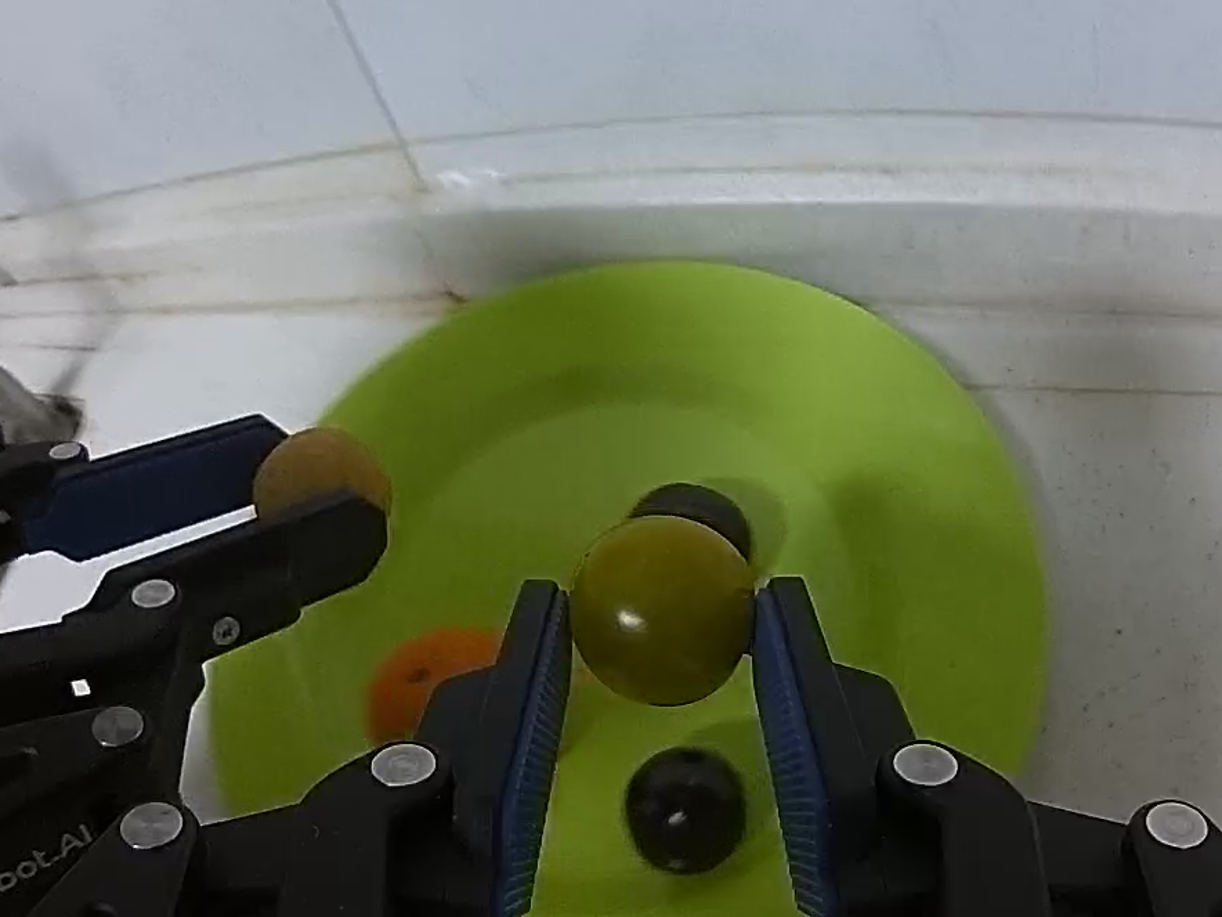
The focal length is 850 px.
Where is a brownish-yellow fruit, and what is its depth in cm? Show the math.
Position in the image: (660, 594)
Edges: (661, 515), (661, 704)
Size in pixels = 704 - 515 = 189 px
Actual size ≈ 2.7 cm
Depth = focal length · actual size / size in pixels = 850 · 2.7 / 189 = 12.1 cm
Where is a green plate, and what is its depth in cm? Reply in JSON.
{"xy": [521, 425], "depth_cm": 25.1}
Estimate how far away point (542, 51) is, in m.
0.23
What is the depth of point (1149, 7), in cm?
17.2
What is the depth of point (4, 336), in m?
0.39
